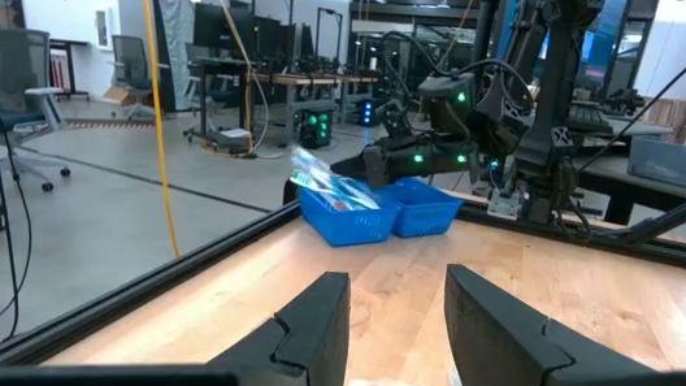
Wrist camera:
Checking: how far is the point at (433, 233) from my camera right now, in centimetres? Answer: 66.9
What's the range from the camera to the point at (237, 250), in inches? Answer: 21.6
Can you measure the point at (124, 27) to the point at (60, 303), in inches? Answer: 165.5
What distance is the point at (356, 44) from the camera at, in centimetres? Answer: 498.0
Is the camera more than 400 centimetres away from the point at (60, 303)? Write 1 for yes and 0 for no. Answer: 0
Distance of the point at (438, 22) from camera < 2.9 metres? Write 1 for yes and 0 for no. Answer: 0
